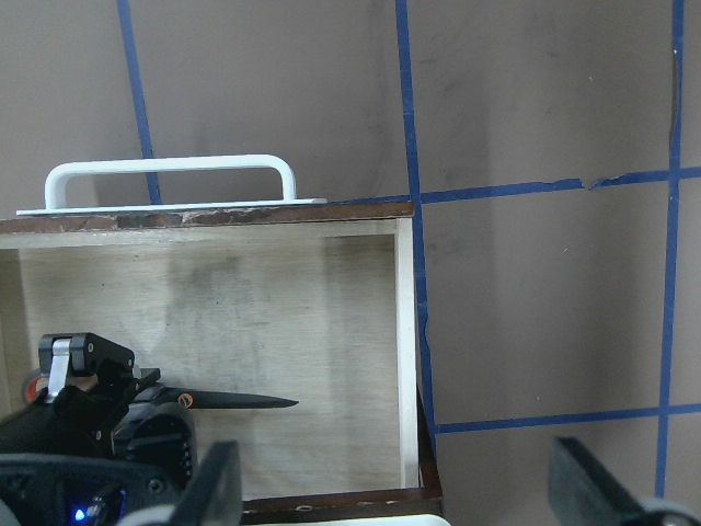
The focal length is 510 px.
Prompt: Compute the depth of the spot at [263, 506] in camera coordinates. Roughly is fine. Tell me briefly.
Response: The spot at [263, 506] sits about 321 mm away.

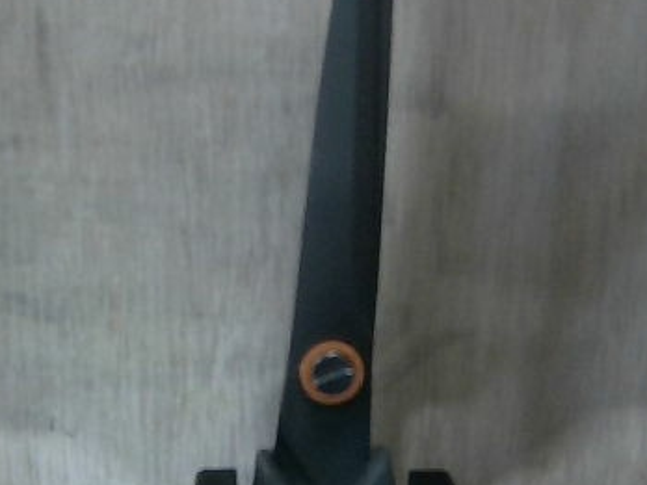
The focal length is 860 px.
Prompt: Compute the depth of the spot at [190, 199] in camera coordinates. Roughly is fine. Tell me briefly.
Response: The spot at [190, 199] sits about 155 mm away.

